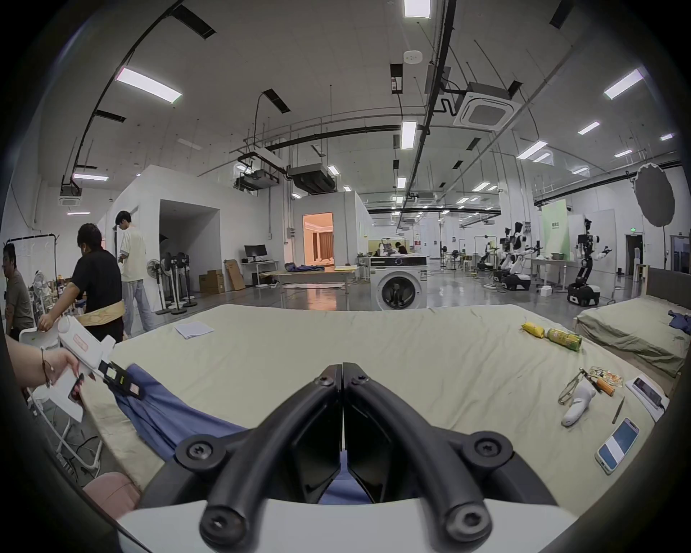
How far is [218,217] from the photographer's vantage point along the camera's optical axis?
191.14 inches

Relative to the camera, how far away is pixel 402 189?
812.8 centimetres

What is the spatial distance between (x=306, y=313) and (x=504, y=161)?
7.988 meters

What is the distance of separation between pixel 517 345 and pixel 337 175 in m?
10.007

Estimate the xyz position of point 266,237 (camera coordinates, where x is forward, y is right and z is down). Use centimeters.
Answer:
(679.6, -278.7, -138.4)

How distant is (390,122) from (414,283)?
616.9 centimetres

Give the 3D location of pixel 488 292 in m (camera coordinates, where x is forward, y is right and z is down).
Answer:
(3.787, 3.140, 0.339)

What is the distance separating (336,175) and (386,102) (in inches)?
192.72

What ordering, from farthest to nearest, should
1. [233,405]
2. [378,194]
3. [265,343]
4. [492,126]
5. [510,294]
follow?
1. [378,194]
2. [510,294]
3. [492,126]
4. [265,343]
5. [233,405]

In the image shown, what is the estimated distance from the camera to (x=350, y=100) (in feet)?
14.493

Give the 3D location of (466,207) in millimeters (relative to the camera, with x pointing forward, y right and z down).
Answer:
(7590, 5230, -3036)

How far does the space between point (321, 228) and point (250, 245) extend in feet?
10.140

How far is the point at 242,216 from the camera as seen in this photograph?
18.748ft

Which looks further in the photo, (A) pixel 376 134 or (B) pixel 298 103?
(A) pixel 376 134

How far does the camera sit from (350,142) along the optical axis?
690.5 centimetres

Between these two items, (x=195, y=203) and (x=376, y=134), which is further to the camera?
(x=376, y=134)

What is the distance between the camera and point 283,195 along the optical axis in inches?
258.23

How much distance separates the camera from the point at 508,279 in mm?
3662

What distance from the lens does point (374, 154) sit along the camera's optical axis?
784.5 centimetres

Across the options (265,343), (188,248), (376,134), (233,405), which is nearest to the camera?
(233,405)

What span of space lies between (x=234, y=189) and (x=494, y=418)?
272.81 inches

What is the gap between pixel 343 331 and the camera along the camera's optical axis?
0.857m

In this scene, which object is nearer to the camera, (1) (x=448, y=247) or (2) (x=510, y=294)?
(2) (x=510, y=294)
